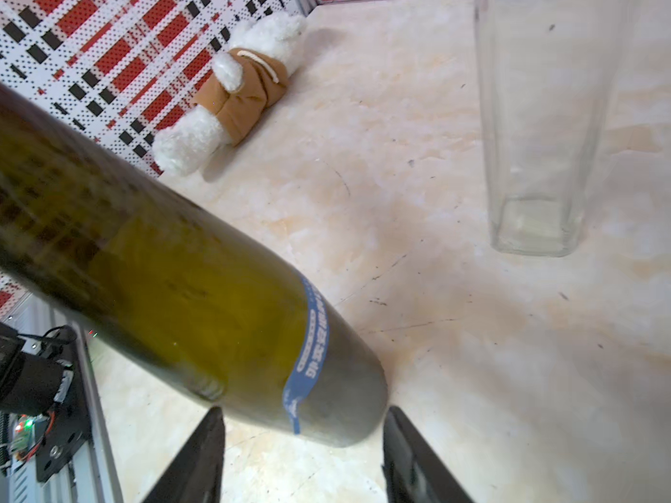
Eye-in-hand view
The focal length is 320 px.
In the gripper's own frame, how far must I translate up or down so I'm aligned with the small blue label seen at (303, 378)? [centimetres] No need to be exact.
3 cm down
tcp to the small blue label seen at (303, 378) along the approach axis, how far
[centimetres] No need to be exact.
4 cm
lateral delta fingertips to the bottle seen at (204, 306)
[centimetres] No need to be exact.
3 cm to the left
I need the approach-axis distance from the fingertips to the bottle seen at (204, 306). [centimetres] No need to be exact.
3 cm
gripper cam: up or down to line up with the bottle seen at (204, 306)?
Up
